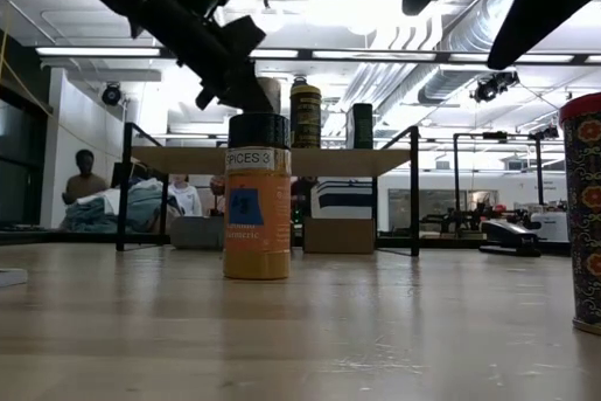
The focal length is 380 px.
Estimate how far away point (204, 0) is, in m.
0.506
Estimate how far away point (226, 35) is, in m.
0.506
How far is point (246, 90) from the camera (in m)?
0.524
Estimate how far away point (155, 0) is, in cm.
47.8
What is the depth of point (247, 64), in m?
0.506
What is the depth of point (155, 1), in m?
0.477
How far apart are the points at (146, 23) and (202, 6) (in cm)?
8.2
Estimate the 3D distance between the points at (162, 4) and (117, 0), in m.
0.062
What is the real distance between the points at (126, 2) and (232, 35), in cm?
14.0
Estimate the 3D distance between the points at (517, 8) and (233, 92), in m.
0.348
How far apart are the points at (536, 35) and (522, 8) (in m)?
0.019
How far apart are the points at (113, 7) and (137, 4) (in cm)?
3.5
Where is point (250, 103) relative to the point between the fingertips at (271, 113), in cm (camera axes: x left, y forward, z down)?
2.9, -2.6, -0.9
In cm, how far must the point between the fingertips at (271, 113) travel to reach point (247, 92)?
4.8
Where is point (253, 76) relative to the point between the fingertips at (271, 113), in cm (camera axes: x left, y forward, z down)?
2.5, -2.8, -4.6
